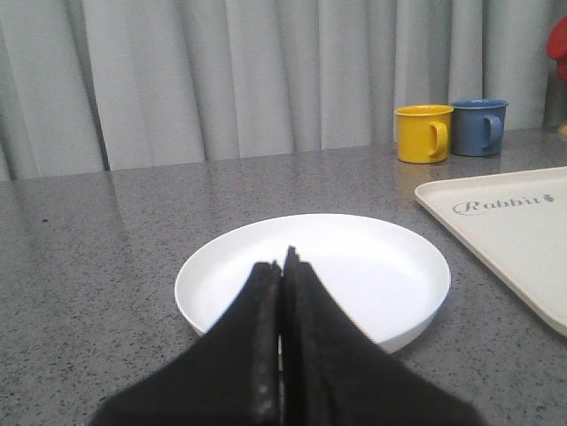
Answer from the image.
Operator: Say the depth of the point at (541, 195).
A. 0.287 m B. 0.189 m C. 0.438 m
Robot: C.
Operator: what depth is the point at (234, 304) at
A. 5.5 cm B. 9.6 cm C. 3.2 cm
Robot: B.
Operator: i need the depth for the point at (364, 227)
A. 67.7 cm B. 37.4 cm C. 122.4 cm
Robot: B.
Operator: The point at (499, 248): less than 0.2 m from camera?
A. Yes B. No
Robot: B.
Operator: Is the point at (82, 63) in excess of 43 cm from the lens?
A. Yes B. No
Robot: A.
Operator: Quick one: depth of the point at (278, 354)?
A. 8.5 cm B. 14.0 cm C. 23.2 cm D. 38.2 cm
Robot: A.
